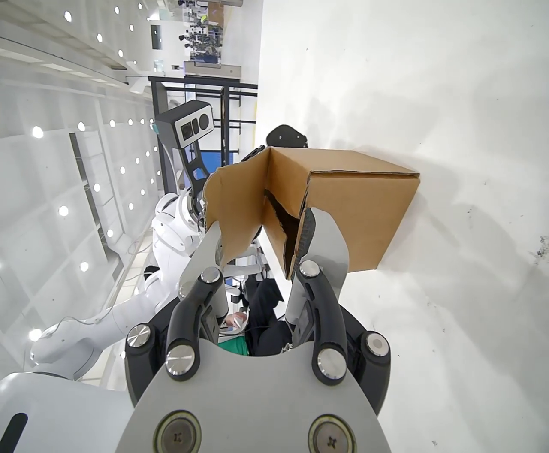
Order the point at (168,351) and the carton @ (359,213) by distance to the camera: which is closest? point at (168,351)
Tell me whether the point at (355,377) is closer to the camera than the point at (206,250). yes
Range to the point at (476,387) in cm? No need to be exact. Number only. 10
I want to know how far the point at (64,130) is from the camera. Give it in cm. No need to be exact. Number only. 350
